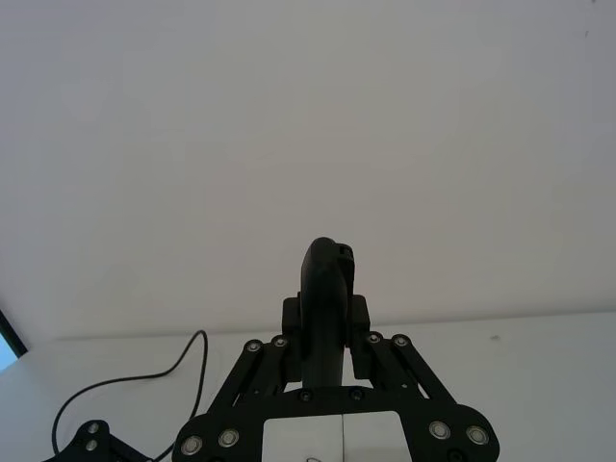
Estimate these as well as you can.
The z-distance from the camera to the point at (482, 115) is 386 mm.
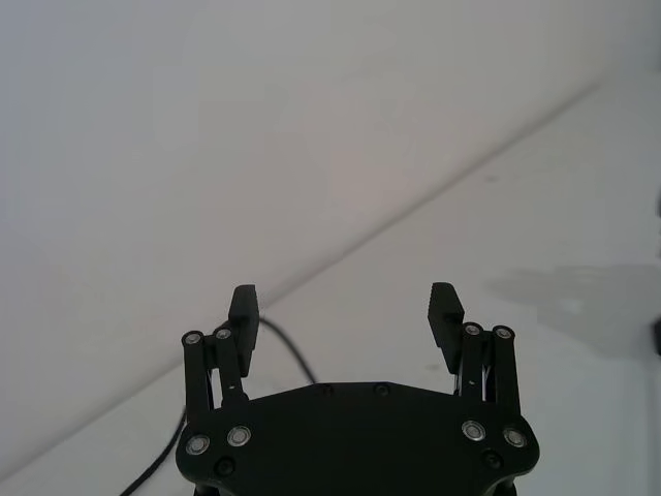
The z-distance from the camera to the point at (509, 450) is 98 mm.
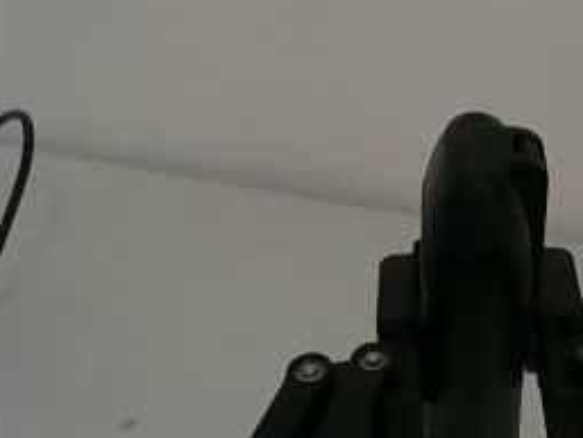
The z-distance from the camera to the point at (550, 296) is 151 mm.
